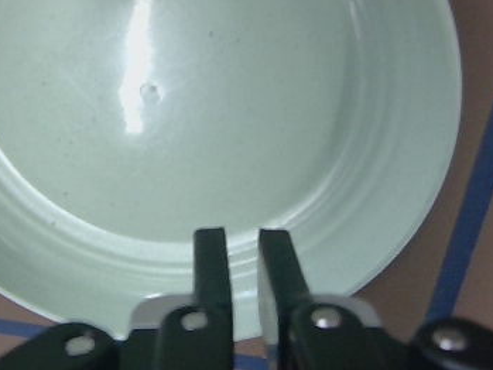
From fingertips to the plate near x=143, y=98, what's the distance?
9.2 cm, roughly.
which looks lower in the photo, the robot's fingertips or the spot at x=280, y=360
In the photo, the spot at x=280, y=360 appears lower than the robot's fingertips.
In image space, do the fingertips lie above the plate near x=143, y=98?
No.
